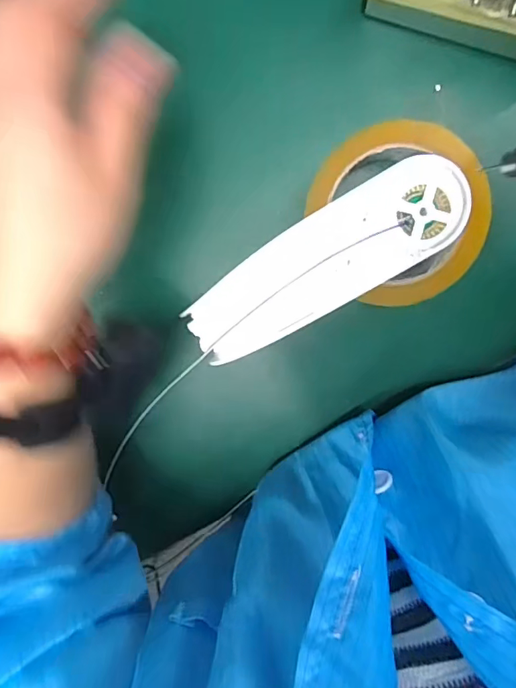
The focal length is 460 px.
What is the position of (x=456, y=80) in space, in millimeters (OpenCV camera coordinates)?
(124, -165, 291)

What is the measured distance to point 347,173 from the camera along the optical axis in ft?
0.887

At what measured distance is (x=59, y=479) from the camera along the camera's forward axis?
269 millimetres

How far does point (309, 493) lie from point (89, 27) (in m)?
0.269

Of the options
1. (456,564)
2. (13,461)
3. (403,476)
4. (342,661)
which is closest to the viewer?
(342,661)

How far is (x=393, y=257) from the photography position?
261 millimetres

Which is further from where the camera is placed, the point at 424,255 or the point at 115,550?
the point at 115,550

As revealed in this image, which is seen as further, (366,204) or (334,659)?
(366,204)

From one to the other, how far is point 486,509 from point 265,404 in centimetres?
17.1

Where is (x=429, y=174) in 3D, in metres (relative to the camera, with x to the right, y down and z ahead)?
(0.090, -0.089, 0.244)

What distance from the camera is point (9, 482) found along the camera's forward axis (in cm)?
24.5

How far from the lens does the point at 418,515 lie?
253 mm

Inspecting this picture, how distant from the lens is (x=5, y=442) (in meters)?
0.237

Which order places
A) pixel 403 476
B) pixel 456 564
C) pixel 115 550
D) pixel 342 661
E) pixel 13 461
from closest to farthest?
pixel 342 661
pixel 456 564
pixel 13 461
pixel 403 476
pixel 115 550

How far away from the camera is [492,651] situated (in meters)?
0.168

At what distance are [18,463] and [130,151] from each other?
0.168m

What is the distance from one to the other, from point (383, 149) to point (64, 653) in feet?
1.051

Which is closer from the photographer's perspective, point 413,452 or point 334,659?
point 334,659

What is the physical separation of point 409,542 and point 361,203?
0.590 ft

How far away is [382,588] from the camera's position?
20.4 cm

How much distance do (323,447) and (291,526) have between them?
68 millimetres

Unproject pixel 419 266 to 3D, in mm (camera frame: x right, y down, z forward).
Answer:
(90, -43, 260)

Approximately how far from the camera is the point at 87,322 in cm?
24.2
